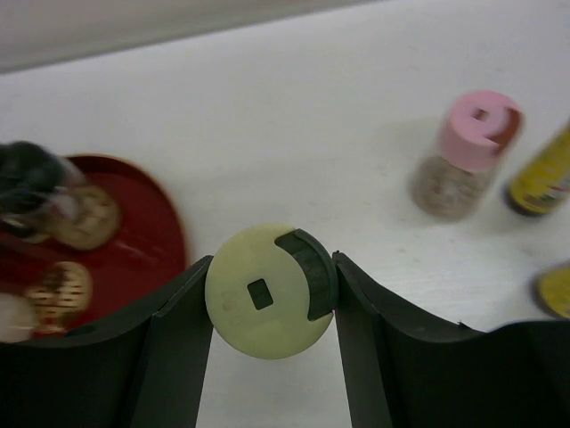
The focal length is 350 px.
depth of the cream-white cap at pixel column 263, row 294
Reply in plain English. The camera is 4.7 inches from the cream-white cap at pixel column 263, row 294.
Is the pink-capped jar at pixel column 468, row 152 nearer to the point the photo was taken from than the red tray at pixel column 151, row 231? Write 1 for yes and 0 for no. 1
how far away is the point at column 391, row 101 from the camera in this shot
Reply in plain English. It's 15.0 inches away.
